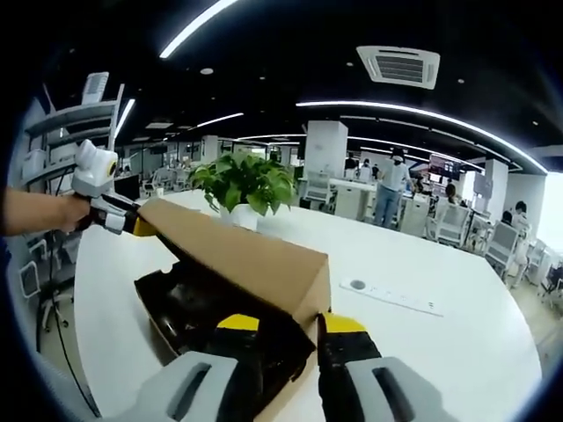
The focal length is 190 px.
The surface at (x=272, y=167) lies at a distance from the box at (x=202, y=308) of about 51.1 cm.
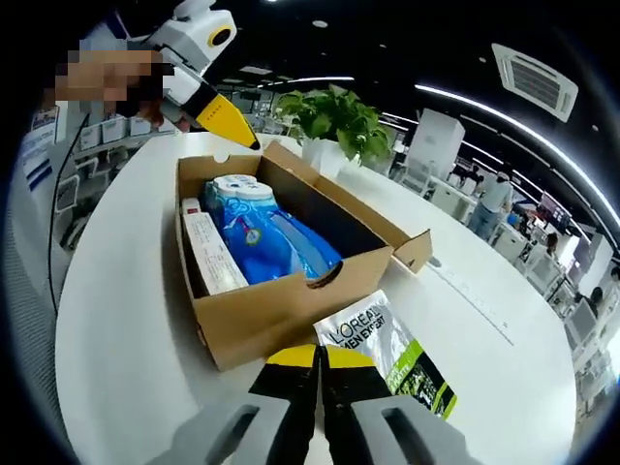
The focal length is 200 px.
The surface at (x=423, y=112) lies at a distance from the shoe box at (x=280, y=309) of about 572.7 cm.
